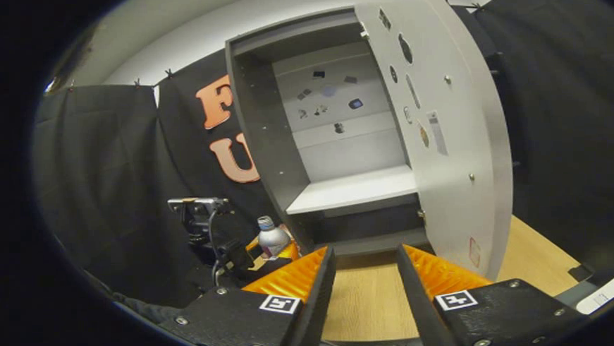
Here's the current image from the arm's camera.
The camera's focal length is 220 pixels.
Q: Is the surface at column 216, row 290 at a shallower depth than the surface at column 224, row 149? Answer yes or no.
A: yes
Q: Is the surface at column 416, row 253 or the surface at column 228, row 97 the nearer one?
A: the surface at column 416, row 253
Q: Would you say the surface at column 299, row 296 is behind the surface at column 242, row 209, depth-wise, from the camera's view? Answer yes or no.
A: no
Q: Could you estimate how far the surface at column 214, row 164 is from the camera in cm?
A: 74.6 cm
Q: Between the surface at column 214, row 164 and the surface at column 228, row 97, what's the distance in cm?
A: 27.8 cm
